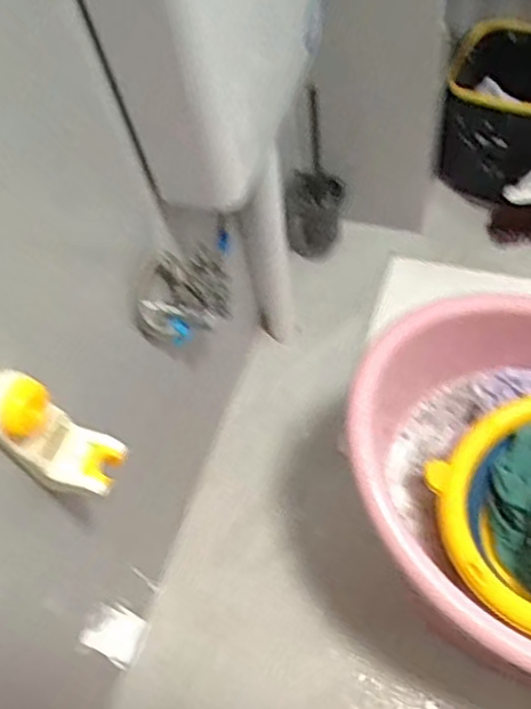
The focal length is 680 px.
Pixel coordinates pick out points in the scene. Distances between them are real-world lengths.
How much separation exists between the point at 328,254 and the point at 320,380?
0.243m

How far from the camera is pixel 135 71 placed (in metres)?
0.631

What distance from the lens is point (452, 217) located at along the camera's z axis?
1325mm

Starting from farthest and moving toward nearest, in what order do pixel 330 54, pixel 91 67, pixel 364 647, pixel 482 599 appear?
pixel 330 54
pixel 364 647
pixel 482 599
pixel 91 67

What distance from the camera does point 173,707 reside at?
949 mm

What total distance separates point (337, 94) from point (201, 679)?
985 mm

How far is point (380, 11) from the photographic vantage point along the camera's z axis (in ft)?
3.512

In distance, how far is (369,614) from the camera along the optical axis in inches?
39.67

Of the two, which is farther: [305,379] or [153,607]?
[305,379]

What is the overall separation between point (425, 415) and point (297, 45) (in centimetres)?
50.8

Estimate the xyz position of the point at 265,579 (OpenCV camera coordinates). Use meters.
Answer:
(0.000, 0.339, 1.033)

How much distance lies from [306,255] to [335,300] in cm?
10.8

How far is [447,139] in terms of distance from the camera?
1222mm

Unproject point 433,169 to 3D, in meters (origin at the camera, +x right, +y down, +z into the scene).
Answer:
(0.318, -0.351, 1.281)

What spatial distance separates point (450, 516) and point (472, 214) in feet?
2.398

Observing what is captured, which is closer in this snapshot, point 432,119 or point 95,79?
point 95,79

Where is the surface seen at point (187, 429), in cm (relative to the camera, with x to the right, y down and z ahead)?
(-12.1, 11.8, 107.4)

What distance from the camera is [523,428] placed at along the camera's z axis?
80.6 cm

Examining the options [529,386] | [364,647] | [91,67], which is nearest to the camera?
[91,67]

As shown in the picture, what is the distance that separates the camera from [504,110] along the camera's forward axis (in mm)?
1131

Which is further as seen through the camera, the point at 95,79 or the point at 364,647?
the point at 364,647

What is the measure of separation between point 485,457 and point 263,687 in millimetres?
461

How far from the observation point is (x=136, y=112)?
2.208 ft
